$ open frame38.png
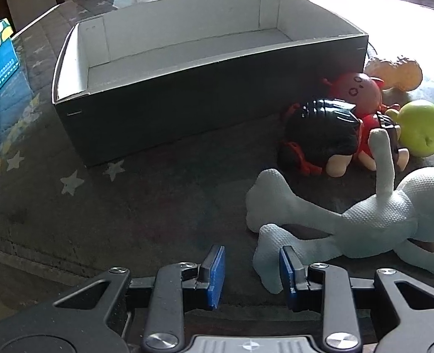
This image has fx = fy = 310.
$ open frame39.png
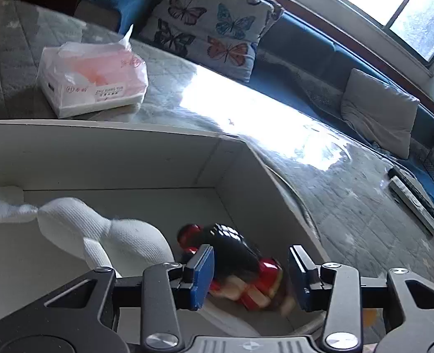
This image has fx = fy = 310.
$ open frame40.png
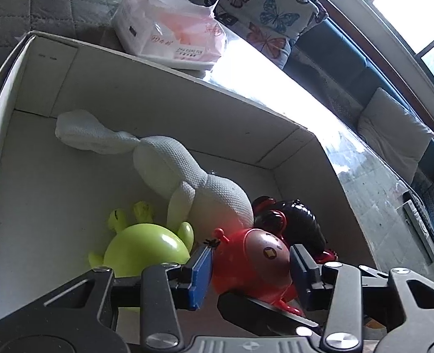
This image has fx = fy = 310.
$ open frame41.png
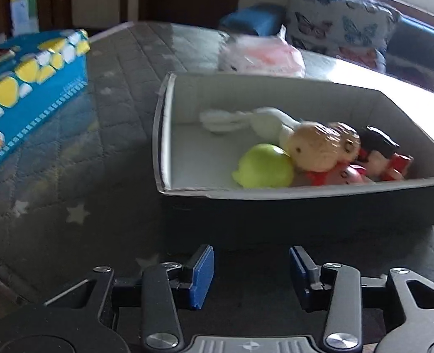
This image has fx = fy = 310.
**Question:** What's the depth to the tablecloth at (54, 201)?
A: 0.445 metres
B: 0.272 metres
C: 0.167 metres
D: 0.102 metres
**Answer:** B

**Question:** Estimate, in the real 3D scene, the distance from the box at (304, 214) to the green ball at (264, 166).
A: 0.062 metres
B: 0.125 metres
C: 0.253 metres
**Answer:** A

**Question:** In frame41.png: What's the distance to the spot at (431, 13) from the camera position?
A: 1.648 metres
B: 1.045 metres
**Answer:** A

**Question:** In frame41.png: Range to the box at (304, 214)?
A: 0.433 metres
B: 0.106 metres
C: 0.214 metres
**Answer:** C

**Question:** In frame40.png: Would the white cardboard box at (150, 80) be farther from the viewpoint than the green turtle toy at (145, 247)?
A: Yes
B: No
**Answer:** A

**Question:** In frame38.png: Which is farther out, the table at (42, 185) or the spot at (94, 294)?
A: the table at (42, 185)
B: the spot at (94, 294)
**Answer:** A

